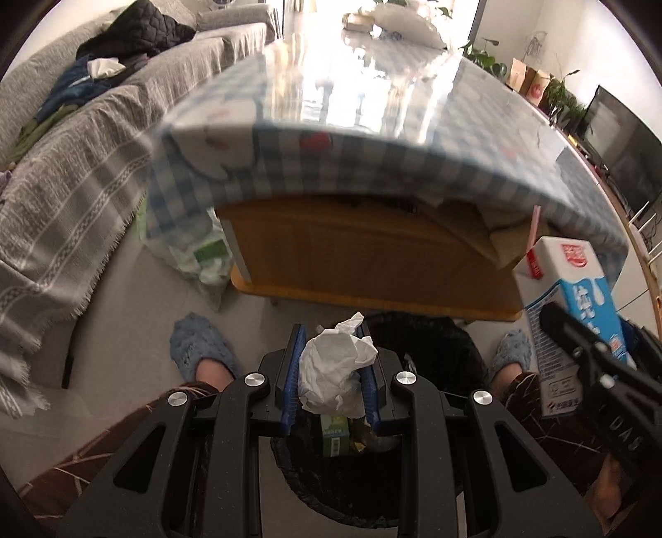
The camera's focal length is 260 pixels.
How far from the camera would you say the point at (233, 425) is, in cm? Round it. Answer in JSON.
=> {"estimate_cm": 5}
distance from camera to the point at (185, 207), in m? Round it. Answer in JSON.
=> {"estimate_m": 0.21}
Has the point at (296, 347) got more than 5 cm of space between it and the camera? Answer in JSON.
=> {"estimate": true}
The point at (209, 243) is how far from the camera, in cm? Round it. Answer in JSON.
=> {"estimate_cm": 52}
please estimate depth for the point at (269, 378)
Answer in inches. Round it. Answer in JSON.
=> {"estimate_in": 3}
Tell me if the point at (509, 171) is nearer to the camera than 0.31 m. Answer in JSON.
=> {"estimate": true}
